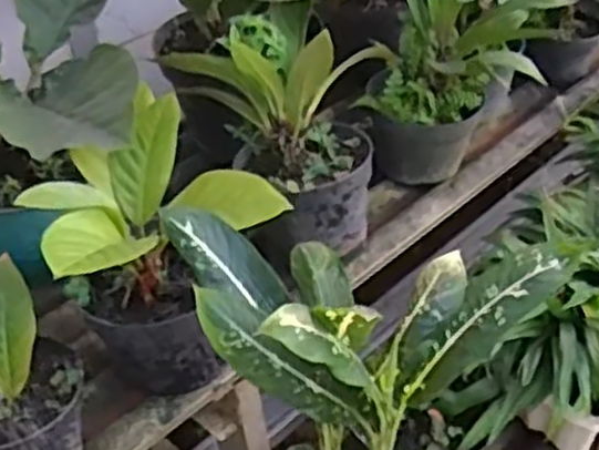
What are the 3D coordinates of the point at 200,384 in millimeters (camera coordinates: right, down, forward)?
(-117, 189, 994)

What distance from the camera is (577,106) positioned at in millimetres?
1485

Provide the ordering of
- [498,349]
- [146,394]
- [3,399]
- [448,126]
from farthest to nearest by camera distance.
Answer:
[448,126] > [498,349] > [146,394] > [3,399]

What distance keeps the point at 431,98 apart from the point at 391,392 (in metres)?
0.586

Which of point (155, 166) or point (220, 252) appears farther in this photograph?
point (155, 166)

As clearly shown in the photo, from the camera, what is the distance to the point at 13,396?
0.895 metres

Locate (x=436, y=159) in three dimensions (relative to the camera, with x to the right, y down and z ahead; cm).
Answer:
(21.3, -10.2, 128.5)

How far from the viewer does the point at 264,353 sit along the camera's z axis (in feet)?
2.342

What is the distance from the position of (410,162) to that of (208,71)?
0.353 m

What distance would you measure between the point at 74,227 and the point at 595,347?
2.159 feet

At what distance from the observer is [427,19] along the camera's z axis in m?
1.193

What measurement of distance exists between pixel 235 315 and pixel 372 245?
0.535m

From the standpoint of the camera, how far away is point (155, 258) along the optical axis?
95.1cm

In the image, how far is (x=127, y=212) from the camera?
0.916m

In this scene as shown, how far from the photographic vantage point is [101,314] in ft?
3.032

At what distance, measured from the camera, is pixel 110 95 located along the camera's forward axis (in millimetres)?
944

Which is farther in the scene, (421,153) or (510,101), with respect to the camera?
(510,101)

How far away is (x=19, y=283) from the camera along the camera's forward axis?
2.922 feet

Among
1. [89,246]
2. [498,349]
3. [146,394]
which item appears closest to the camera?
[89,246]

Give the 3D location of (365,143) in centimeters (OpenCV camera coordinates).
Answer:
(9.1, -11.2, 114.0)

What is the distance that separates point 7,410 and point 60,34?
49.2cm

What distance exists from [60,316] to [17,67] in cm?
33.7

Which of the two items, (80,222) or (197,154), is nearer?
(80,222)
